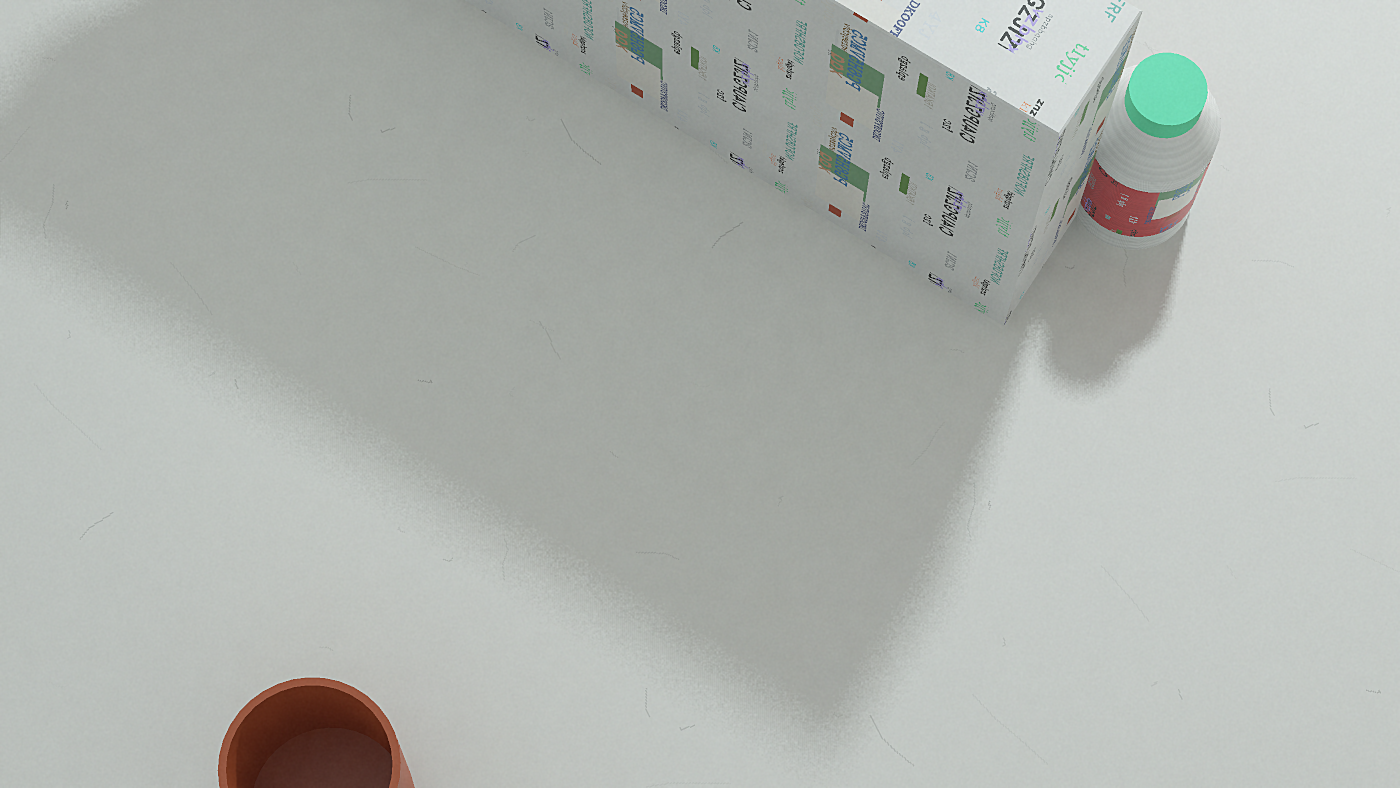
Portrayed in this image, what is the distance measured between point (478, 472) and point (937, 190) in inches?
8.61

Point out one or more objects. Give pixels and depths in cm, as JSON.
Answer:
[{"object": "bottle", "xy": [1151, 153], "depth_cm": 126.9}]

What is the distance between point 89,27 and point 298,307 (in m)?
0.154

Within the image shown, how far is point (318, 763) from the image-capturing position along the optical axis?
1.277 metres

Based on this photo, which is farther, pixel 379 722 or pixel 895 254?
pixel 895 254

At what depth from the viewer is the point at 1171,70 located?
125.6 centimetres

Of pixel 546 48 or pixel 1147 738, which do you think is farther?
pixel 546 48

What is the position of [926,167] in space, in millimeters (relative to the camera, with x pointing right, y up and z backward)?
(85, 85, -1240)

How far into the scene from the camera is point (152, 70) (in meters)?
1.370

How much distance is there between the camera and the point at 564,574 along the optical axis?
1305mm

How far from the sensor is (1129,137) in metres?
1.269

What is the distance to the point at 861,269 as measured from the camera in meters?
1.345

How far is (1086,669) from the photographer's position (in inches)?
50.98

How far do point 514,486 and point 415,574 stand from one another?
0.174 ft

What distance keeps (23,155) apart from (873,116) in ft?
1.203

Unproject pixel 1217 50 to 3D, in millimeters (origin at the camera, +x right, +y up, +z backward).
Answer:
(216, 143, -1376)

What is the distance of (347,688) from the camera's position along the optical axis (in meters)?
1.210
